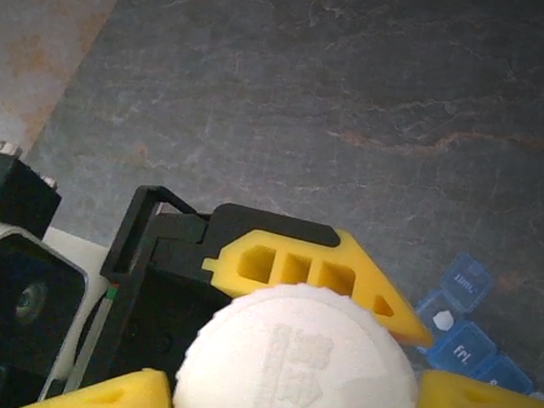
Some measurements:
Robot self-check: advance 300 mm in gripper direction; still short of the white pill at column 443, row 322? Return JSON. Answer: {"result": false}
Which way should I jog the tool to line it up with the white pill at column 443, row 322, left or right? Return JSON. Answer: {"result": "right"}
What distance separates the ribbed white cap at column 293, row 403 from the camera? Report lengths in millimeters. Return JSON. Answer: {"result_mm": 79}
